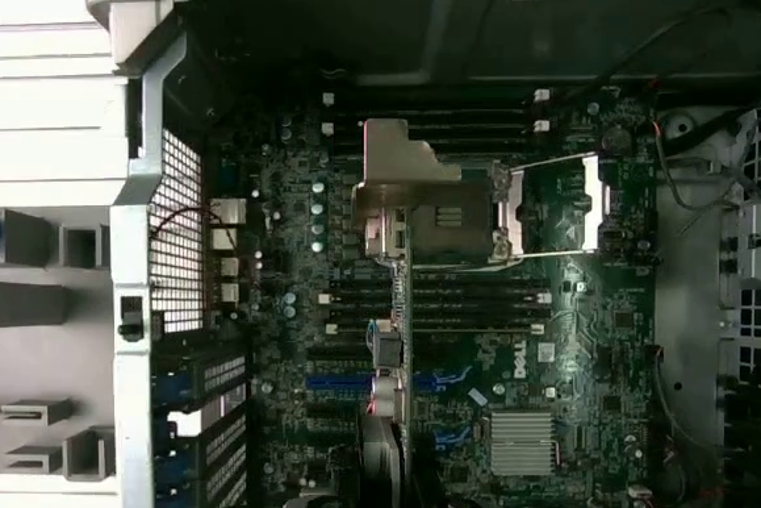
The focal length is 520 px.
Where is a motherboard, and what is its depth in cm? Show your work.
Location: (532, 333)
Edges: (218, 304), (652, 304)
Size in pixels = 652 - 218 = 434 px
True size ~ 30.0 cm
Distance = focal length * true size / size in pixels = 520 * 30.0 / 434 = 35.9 cm
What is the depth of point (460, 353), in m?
0.363
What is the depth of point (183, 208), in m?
0.279
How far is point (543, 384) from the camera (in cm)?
36.1
